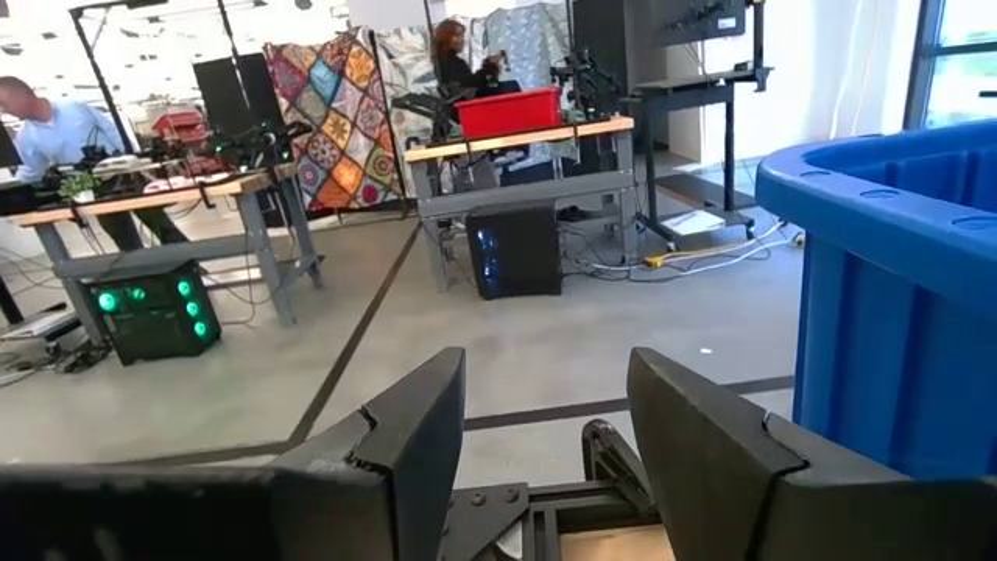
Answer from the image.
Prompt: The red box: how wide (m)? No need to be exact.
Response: 0.2 meters.

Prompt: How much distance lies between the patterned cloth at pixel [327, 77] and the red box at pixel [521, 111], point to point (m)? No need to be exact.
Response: 2.8 meters.

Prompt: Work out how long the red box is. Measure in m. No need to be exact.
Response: 0.5 meters.

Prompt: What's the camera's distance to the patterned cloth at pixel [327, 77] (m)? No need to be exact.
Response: 4.7 meters.

